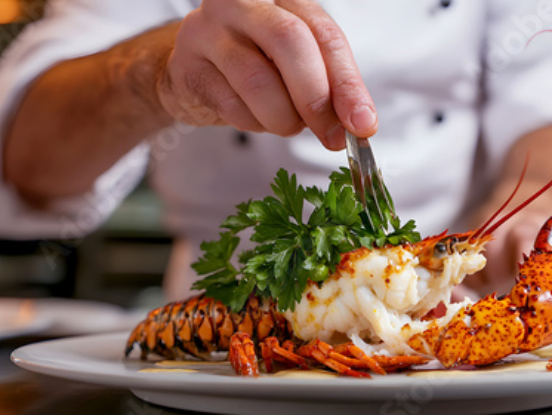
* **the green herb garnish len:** 134 mm
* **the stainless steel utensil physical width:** 17 mm
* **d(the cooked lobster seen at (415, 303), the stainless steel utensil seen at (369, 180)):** 76 mm
